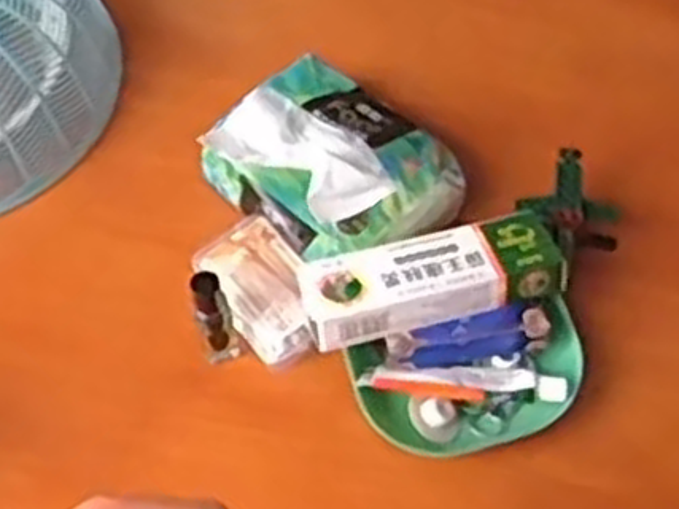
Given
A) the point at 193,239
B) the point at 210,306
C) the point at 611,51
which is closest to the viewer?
the point at 210,306

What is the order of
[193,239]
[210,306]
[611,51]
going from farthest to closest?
[611,51] → [193,239] → [210,306]

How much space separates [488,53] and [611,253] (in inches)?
7.22

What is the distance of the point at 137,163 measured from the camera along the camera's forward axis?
2.354ft

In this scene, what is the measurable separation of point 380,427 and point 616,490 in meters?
0.132

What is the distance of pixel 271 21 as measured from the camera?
0.777 m

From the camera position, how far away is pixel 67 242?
2.256ft

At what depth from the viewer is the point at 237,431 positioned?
629 millimetres

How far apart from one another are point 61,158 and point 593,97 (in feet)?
1.143

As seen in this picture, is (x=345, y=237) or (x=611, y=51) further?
(x=611, y=51)

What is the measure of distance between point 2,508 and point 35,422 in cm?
5.1

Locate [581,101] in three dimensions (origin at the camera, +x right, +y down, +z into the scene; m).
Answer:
(0.163, -0.104, 0.747)

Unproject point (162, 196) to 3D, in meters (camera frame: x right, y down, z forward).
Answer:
(-0.108, -0.036, 0.701)

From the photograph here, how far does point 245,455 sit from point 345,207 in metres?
0.146

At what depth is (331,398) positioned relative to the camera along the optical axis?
0.639 metres

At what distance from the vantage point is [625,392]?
63.2cm

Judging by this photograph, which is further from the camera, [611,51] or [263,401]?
[611,51]

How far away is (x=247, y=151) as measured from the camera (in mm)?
647

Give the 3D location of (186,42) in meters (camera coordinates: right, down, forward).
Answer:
(-0.103, -0.145, 0.770)

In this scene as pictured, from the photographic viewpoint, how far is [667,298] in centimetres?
66.6

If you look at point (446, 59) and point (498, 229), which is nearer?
point (498, 229)

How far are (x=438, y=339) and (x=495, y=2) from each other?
11.50 inches

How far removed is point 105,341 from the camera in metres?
0.659
